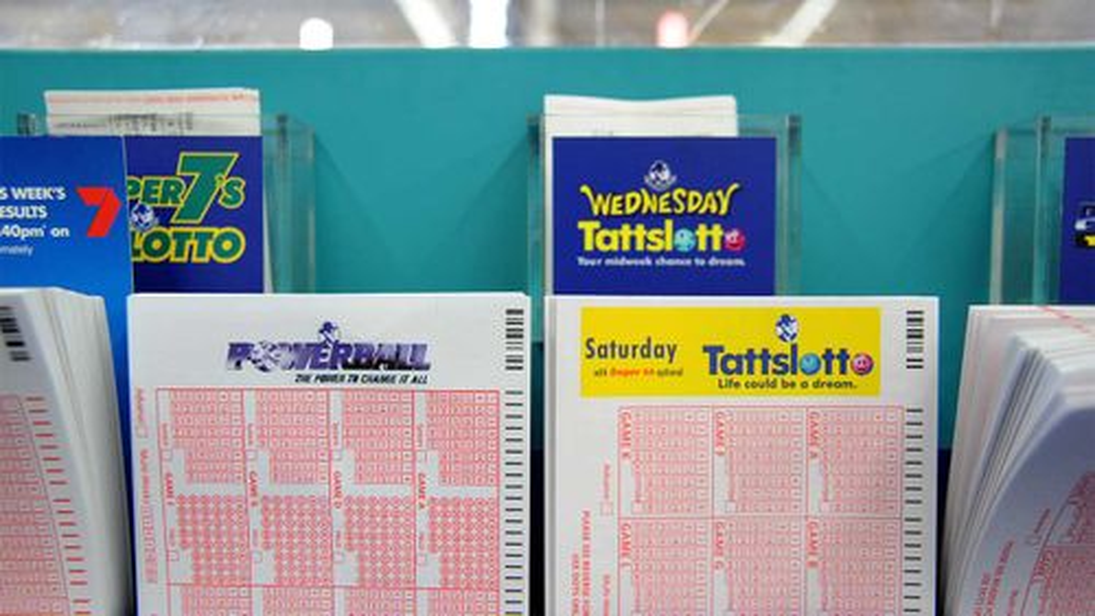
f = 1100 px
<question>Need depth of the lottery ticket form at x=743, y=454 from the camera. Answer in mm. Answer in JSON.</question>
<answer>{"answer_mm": 263}</answer>
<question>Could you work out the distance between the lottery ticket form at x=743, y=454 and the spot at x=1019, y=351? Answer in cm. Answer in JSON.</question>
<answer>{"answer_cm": 6.6}</answer>
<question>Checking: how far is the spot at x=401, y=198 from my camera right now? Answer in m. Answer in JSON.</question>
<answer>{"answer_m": 0.314}</answer>
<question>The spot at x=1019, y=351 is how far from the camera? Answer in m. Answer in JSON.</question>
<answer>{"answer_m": 0.243}</answer>
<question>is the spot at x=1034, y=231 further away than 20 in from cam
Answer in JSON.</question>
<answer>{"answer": false}</answer>
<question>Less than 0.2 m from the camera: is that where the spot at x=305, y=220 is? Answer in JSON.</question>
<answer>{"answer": false}</answer>
